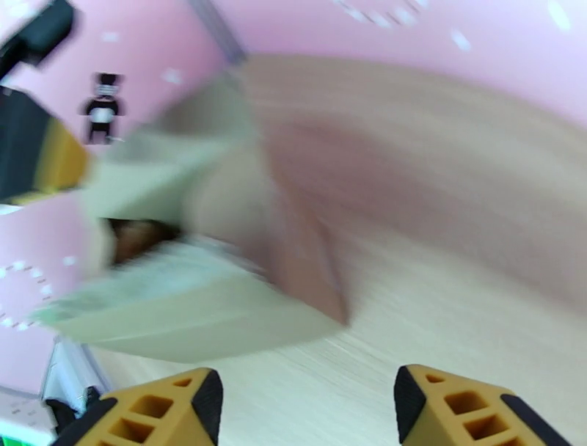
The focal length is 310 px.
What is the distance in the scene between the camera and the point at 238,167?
0.227 metres

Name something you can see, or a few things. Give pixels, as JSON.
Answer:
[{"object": "blurred express box", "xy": [197, 294]}]

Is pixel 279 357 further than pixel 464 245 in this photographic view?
Yes

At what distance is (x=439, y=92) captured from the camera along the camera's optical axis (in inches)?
15.34

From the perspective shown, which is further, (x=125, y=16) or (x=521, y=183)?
(x=125, y=16)

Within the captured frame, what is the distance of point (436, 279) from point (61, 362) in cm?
73.2

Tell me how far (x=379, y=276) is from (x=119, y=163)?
0.962 ft

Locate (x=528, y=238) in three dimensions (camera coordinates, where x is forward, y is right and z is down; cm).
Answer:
(27.1, 25.1, 0.8)

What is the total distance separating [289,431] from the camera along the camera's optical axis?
0.921 feet

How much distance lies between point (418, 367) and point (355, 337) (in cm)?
23.0

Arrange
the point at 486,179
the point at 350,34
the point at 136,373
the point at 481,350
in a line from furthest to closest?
the point at 350,34
the point at 136,373
the point at 486,179
the point at 481,350

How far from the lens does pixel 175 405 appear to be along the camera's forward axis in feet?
0.211

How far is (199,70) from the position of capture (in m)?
0.587

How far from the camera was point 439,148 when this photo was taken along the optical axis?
1.164ft

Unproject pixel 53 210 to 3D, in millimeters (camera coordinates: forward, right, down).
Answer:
(439, -484, -39)

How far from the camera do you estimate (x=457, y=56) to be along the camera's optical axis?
14.21 inches

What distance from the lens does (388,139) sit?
0.386 m

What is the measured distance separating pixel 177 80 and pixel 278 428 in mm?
654
